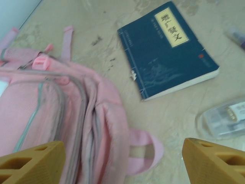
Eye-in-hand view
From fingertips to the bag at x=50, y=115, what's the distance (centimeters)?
That's about 15.0cm.
